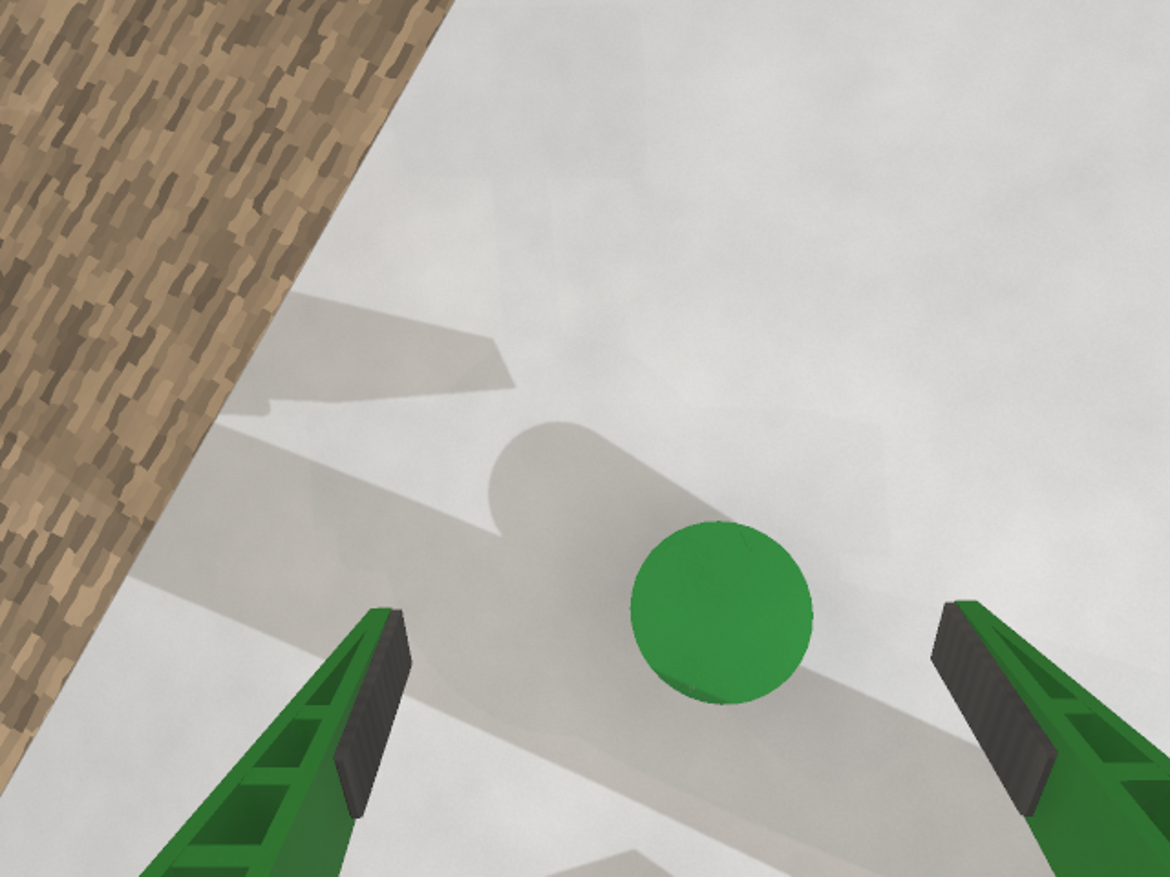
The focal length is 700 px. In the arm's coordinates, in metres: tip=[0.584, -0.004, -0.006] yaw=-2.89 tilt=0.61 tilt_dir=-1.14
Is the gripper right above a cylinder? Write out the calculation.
Cylinder: at (721, 612)
Spot straight below the gripper: (677, 600)
Error right in the image: about 0.010 m
Error up in the image: about -0.004 m
Image right, in the arm's axes = (cos(yaw), sin(yaw)) = (cos(-2.89), sin(-2.89)) = (-0.969, -0.249)
Image up, in the arm's axes = (-sin(yaw), cos(yaw)) = (0.249, -0.969)
Move = error right * image right + error up * image up = 0.010 * (-0.969, -0.249) + (-0.004) * (0.249, -0.969) = (-0.011, 0.001) m
Target = tip + move = (0.584, -0.004) + (-0.011, 0.001) = (0.573, -0.003) m
Length of the move = sqrt((-0.011)^2 + 0.001^2) = 0.011 m
Lined up (within 0.02 m)? 0.011 < 0.02, so yes
